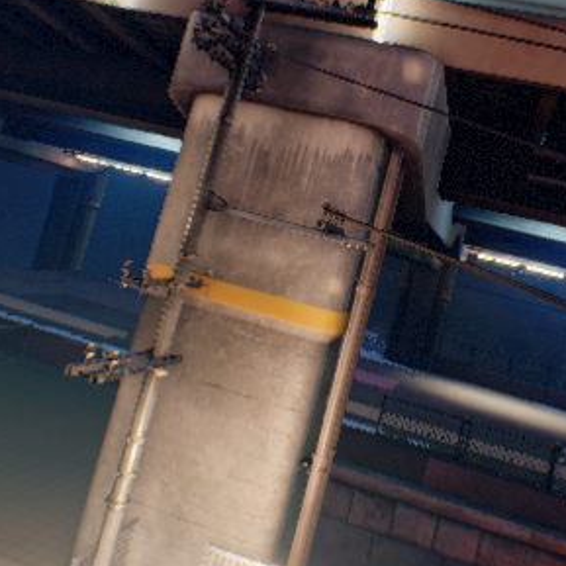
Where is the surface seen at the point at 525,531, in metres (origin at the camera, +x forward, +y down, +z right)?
(16.85, 6.44, 6.48)

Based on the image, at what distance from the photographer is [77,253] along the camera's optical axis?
47371 millimetres

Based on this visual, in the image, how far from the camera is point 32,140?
37.6 m

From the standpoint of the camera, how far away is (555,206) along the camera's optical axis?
1220 cm

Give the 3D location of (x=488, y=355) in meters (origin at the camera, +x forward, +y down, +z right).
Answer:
(48.34, 5.47, 16.19)

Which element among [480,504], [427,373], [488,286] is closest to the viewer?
[480,504]

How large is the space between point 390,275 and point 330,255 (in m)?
42.2

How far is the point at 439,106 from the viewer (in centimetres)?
1021

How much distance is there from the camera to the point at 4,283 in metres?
35.0

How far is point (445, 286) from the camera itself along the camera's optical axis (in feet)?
127

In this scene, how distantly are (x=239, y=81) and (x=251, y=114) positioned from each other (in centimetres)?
177

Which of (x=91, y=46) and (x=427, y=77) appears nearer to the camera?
(x=427, y=77)

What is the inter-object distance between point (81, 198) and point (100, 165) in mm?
3038

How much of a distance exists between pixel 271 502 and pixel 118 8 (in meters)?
8.93

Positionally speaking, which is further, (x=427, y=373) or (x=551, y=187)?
(x=427, y=373)

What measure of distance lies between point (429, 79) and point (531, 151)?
4406 mm

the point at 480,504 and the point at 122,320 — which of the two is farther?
the point at 122,320

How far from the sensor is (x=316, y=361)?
961 centimetres

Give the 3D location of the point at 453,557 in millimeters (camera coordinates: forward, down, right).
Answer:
(17633, 7254, 4711)

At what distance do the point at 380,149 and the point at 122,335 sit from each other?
70.7 feet

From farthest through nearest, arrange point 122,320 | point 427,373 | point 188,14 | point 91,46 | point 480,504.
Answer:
point 427,373 → point 122,320 → point 480,504 → point 91,46 → point 188,14

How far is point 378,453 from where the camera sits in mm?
18445

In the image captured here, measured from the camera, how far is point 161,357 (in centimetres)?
819
